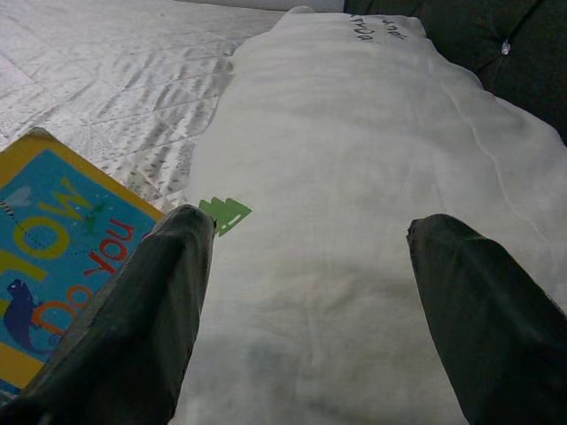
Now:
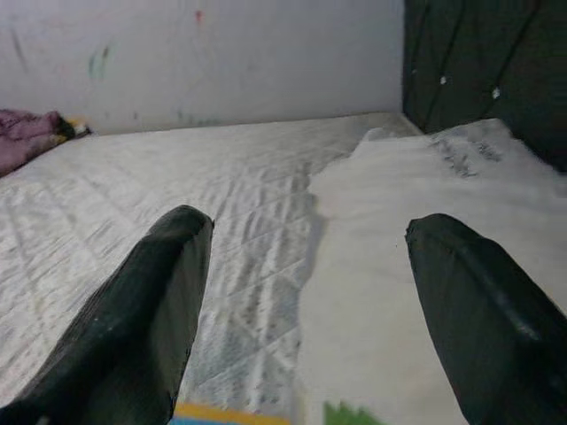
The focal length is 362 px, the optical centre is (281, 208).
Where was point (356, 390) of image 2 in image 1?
[229, 189]
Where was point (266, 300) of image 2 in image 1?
[171, 159]
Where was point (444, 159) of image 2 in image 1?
[354, 31]
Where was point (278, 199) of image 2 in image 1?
[199, 76]
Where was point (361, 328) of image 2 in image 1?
[244, 148]
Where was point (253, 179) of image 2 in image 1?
[175, 55]
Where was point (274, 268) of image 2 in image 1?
[184, 134]
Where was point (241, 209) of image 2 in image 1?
[157, 80]
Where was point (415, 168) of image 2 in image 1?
[327, 35]
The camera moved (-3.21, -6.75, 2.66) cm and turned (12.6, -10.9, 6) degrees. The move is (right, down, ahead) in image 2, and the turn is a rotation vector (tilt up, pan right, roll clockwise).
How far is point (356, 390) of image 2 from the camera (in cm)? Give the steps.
Match in image 1: (229, 189)
Lens distortion: small
With the camera's turn undone = (229, 189) rotated by (-12.6, 10.9, -6) degrees = (301, 271)
Parallax in y = 271 - 390 = -119 px
Pixels from centre = 271 - 208 = 63 px
Depth = (focal length * move down - pixels from centre * move ahead) / parallax = (362 * (-6.75) - 63 * 2.66) / (-119) = (-2443.5 - 167.58) / (-119) = -2611.08 / (-119) = 21.9 cm
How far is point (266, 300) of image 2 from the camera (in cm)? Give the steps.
Match in image 1: (171, 159)
Lens distortion: small
With the camera's turn undone = (171, 159) rotated by (-12.6, 10.9, -6) degrees = (243, 247)
Parallax in y = 247 - 300 = -53 px
Pixels from centre = 247 - 208 = 39 px
Depth = (focal length * move down - pixels from centre * move ahead) / parallax = (362 * (-6.75) - 39 * 2.66) / (-53) = (-2443.5 - 103.74) / (-53) = -2547.24 / (-53) = 48.1 cm
